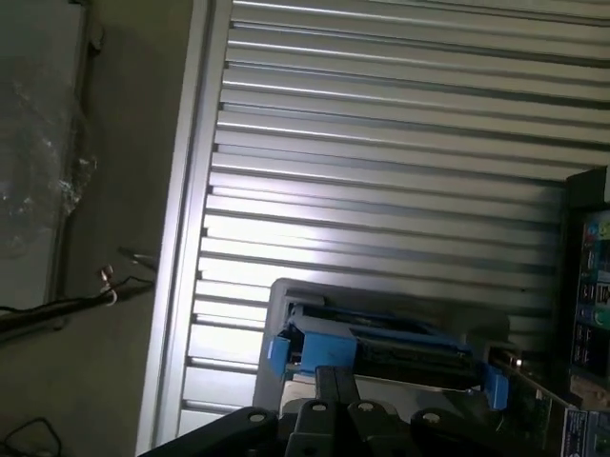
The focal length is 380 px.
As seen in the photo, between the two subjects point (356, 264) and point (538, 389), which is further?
point (356, 264)

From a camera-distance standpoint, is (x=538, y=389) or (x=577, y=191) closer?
(x=538, y=389)

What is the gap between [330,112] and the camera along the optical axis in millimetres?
350

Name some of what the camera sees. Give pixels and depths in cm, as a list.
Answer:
- disk [381, 335]: 21.6 cm

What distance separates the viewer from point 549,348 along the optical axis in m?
0.338

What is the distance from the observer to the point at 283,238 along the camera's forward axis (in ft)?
1.134

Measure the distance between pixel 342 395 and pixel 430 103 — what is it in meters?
0.303

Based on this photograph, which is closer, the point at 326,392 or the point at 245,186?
the point at 326,392

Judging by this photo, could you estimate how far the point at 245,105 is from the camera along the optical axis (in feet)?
1.164

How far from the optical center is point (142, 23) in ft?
4.008

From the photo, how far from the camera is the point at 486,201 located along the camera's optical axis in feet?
1.124

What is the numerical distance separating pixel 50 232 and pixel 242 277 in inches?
39.21

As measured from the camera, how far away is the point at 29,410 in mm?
1168

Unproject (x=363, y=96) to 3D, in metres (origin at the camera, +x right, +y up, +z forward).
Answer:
(0.055, 0.128, 0.350)

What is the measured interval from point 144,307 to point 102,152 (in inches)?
20.09

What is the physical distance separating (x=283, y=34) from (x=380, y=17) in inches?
3.70

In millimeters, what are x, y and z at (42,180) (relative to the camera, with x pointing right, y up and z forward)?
(-734, 147, 1040)

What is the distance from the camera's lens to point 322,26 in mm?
356
